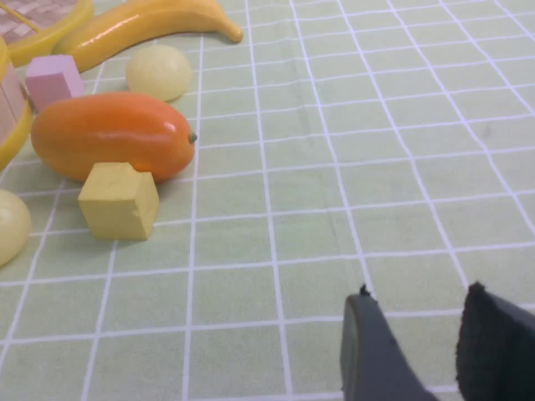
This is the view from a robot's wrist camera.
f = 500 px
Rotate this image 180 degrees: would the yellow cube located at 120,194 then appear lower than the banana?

no

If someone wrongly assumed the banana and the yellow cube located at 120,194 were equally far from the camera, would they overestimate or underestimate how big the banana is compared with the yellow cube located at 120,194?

underestimate

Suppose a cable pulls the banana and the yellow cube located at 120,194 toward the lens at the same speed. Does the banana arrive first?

no

